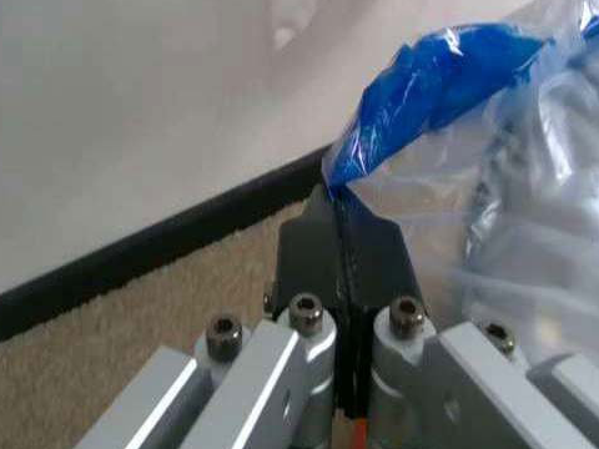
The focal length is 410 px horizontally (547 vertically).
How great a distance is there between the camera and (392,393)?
9.4 centimetres

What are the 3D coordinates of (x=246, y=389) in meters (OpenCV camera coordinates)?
(-0.009, 0.022, 0.072)

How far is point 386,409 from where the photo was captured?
0.316ft

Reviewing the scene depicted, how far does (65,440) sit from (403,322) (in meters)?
0.370

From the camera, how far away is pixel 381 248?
0.385 feet

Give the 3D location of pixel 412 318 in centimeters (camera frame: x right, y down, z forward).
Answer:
(2.6, 1.6, 9.2)

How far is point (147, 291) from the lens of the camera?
41.3 cm

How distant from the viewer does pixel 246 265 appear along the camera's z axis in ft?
1.435

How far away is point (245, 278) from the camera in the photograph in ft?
1.412

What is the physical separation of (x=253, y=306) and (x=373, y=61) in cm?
22.0

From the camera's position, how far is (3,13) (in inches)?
9.17

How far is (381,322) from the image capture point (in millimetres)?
96

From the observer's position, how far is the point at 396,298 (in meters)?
0.102

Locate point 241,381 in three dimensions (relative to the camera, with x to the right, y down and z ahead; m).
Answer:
(-0.010, 0.021, 0.073)

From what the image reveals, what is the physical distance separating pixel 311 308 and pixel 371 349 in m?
0.019
